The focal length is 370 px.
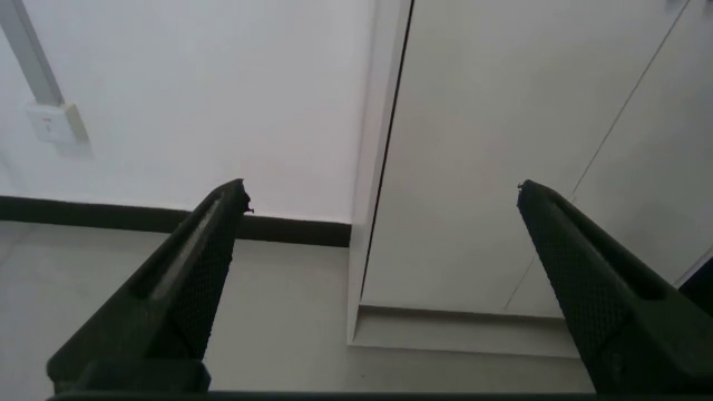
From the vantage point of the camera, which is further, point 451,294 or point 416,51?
point 451,294

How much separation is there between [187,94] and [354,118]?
0.265m

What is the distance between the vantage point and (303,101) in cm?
57.3

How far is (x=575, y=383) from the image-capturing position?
587 millimetres

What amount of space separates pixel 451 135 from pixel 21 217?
80.5 centimetres

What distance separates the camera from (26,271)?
626 millimetres

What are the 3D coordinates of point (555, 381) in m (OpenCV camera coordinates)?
(0.338, 0.297, 0.593)

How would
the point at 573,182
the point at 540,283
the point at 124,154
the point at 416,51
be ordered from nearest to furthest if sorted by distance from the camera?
1. the point at 416,51
2. the point at 573,182
3. the point at 540,283
4. the point at 124,154

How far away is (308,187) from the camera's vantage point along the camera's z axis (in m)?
0.662

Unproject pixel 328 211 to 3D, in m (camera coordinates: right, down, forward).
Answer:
(-0.048, 0.013, 0.691)

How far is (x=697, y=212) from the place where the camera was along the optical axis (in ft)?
1.360

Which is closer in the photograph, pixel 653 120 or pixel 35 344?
pixel 653 120

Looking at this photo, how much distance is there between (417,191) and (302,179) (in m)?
0.307

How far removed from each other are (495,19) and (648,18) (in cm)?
13.0

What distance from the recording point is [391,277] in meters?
0.481

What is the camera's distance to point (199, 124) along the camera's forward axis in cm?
59.3

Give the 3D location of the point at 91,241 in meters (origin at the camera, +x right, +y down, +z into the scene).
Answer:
(-0.497, 0.071, 0.682)

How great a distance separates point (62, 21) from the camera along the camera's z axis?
50.9 centimetres

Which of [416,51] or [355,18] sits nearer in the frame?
[416,51]

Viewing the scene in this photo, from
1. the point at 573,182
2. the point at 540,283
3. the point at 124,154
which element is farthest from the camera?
the point at 124,154

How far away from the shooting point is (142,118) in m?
0.587

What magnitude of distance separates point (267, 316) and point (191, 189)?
0.271 meters

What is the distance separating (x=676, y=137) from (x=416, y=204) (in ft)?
0.883
